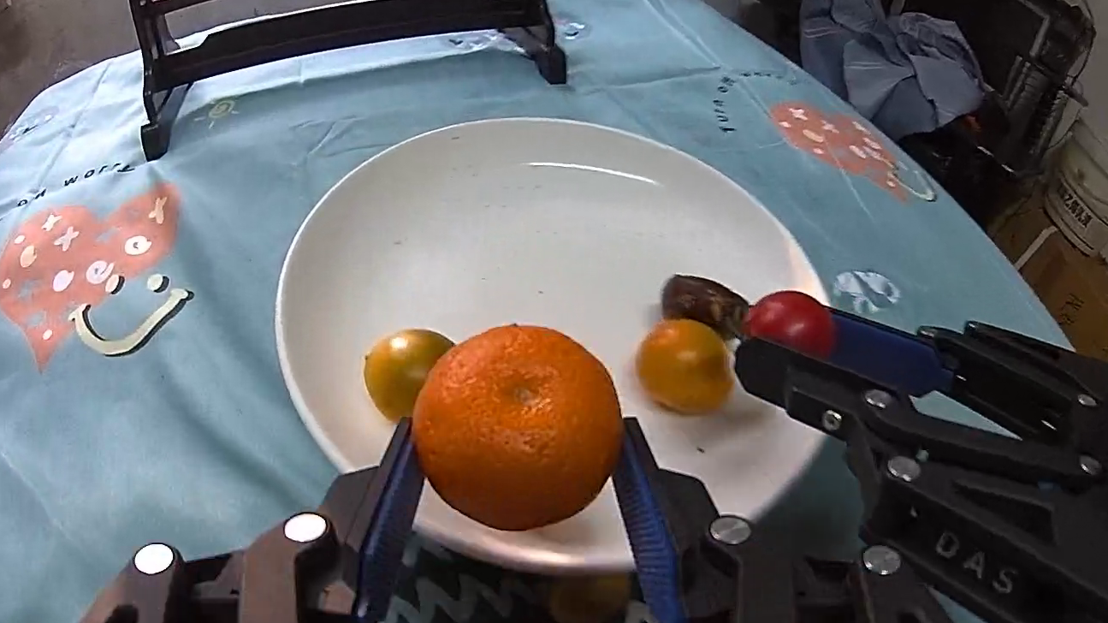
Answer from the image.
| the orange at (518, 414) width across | 4.2 centimetres |
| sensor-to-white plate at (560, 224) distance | 28.9 centimetres |
